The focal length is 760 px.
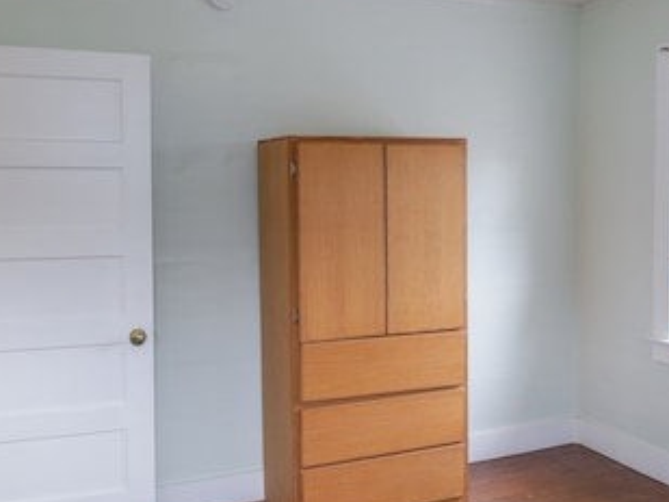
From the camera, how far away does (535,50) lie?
426 centimetres

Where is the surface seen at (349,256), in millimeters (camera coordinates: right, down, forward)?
(72, 22, 3355)

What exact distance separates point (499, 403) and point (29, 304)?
2565 millimetres

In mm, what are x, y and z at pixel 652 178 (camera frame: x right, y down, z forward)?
(1659, -378, 3840)

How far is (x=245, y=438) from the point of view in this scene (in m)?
3.78

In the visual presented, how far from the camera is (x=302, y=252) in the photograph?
3.27 meters

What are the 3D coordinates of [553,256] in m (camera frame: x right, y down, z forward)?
(1.30, 0.03, 4.40)

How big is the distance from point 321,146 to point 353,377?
3.40 feet

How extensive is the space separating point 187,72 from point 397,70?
3.62 feet

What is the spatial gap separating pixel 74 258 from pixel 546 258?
2607mm

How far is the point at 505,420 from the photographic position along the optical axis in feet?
14.3

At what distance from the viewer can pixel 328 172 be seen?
3.29m

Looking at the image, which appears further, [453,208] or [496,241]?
[496,241]

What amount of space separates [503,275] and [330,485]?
1613 mm

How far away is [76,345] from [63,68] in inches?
45.4

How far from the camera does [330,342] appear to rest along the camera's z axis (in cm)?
334

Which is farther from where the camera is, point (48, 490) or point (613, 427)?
point (613, 427)

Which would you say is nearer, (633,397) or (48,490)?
(48,490)

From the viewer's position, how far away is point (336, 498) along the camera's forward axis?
3375 millimetres

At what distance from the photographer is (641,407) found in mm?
4006

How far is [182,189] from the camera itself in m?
3.57
